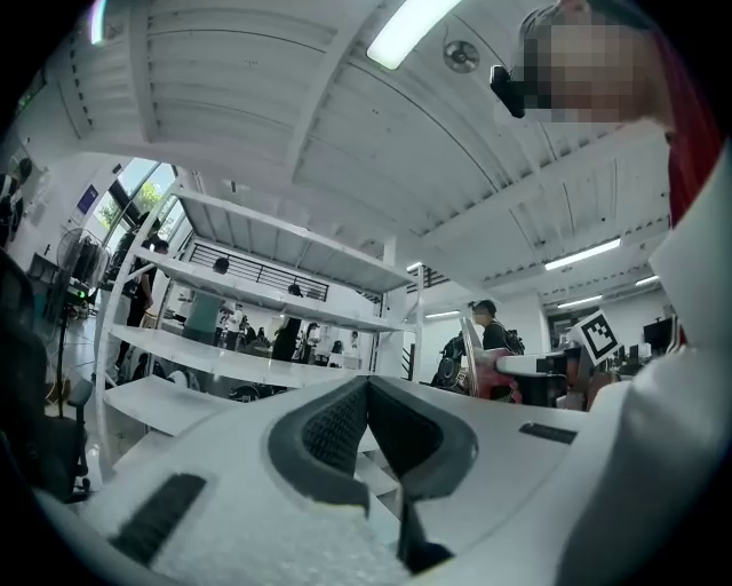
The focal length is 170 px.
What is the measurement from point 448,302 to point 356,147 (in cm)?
432.0

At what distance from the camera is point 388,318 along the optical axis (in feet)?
5.756

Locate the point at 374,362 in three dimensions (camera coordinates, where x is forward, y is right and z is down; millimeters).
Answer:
(1701, 98, 732)

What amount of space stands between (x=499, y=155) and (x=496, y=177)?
0.271 meters

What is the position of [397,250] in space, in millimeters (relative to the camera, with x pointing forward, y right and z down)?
(2209, 425, -546)

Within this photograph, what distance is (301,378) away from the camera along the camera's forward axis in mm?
816

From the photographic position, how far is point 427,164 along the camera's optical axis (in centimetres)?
139.5

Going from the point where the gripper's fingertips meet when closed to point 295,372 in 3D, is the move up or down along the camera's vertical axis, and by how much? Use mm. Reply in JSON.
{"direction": "down", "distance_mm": 437}

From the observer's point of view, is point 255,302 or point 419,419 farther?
point 255,302

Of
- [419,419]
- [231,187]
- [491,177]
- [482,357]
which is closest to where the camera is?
[419,419]

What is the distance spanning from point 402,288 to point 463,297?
307.4 cm

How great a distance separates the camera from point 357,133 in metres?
1.202

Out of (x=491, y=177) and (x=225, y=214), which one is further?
(x=491, y=177)

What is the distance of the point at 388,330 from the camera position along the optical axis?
1.477m

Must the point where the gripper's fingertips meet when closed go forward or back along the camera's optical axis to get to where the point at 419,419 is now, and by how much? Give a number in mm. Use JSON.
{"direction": "back", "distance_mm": 49}

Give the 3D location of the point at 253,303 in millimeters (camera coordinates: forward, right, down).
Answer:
(1251, -904, 101)

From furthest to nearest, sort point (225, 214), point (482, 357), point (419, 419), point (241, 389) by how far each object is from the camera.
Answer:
1. point (241, 389)
2. point (225, 214)
3. point (482, 357)
4. point (419, 419)

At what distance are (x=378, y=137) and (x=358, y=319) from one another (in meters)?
1.560

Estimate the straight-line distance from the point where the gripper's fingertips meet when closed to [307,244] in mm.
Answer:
1154

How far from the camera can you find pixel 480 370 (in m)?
0.226

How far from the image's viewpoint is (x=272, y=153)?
4.559ft

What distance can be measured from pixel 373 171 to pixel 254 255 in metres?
1.428

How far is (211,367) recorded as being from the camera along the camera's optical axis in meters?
0.597

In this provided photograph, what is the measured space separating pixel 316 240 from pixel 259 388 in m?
1.554

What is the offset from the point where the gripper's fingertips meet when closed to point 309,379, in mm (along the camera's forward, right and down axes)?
(730, -306, 418)

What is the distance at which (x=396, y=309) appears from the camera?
1.836m

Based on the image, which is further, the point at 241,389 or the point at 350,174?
the point at 350,174
